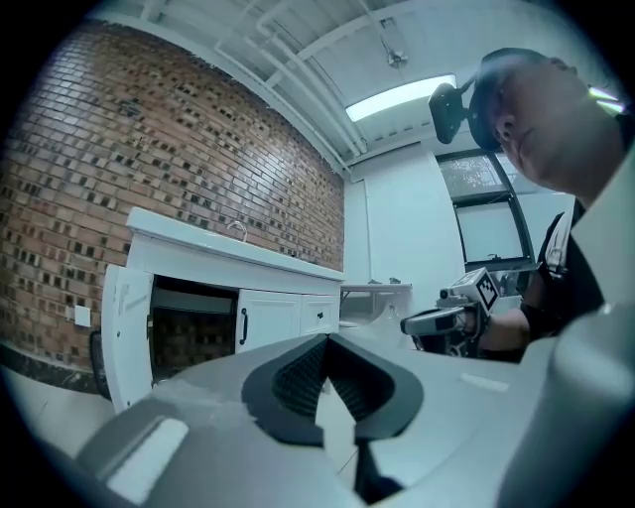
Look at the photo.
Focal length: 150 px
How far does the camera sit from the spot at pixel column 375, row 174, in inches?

76.4 in

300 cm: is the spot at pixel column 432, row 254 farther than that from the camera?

nope

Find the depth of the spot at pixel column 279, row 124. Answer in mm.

1237 mm

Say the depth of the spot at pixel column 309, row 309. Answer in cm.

71.2 cm

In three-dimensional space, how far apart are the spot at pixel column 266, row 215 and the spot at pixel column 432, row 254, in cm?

160.8 cm

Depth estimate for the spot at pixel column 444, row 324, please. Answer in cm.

18.0 cm

